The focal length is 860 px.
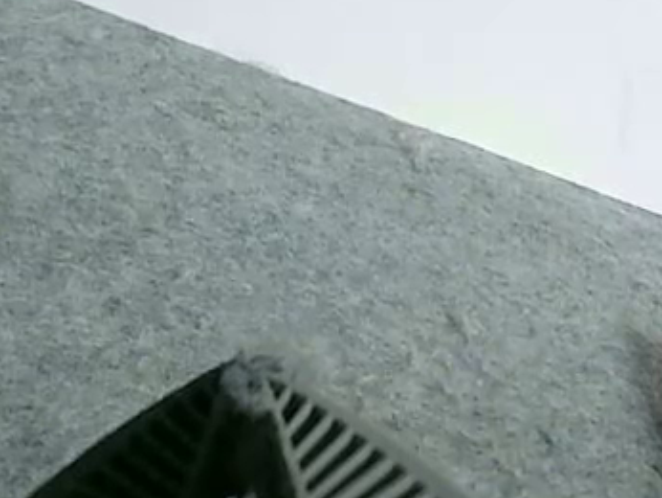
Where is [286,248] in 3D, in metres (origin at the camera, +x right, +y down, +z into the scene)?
(-0.018, 0.000, 0.350)

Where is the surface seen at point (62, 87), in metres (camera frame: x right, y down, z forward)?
(-0.117, -0.070, 0.372)

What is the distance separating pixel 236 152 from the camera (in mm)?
389

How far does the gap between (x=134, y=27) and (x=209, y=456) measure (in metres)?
0.369

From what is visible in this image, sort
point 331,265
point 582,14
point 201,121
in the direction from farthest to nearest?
point 582,14, point 201,121, point 331,265

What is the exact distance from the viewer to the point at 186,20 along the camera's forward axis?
0.443 metres

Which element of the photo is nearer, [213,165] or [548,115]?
[213,165]

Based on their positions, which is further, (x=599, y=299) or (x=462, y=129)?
(x=462, y=129)

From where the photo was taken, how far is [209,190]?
1.177 ft

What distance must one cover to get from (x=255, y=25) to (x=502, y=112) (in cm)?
14.3

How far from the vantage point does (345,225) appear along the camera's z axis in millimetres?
380

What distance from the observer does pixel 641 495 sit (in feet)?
1.054

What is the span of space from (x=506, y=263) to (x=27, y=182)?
0.715ft

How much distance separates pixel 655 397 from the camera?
37.5cm

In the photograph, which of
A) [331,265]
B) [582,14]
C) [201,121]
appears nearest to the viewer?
[331,265]

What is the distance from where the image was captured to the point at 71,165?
1.096 feet

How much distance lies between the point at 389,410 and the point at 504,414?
0.051 metres

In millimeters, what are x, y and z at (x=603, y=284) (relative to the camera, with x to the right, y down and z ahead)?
(134, 17, 430)

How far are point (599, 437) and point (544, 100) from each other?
0.677ft

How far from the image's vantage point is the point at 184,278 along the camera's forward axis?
1.020 feet

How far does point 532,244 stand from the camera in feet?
1.421

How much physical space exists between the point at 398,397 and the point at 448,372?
3.0 cm

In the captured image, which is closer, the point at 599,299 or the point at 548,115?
the point at 599,299
